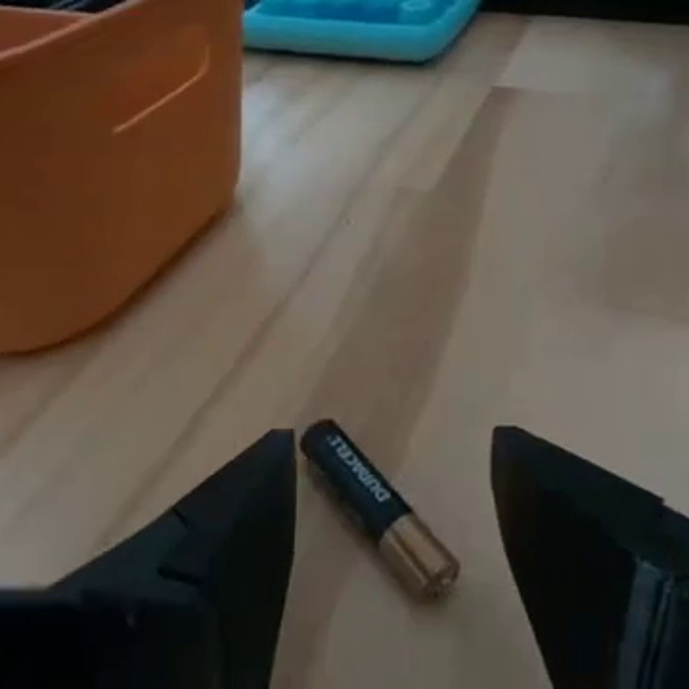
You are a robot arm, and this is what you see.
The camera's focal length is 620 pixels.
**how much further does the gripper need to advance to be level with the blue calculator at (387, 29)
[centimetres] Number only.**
24.2

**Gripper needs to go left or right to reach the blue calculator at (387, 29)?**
right

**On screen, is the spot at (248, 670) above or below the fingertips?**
below

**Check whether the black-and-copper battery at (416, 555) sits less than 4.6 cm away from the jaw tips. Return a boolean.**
true

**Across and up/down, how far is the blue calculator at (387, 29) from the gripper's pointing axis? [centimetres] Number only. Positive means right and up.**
[1.8, 10.0]

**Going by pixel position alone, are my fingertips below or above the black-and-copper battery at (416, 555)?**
above

